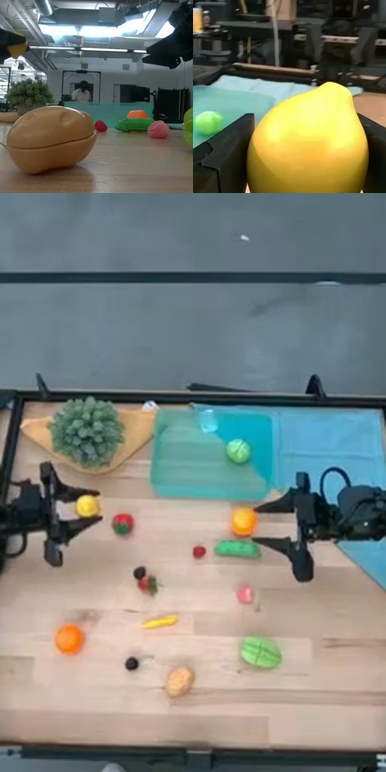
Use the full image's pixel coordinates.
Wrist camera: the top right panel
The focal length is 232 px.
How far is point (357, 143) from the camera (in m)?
0.074
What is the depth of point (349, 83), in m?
0.712
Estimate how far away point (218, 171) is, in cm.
6.2
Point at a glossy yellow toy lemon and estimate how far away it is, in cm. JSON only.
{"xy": [308, 147], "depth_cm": 7.0}
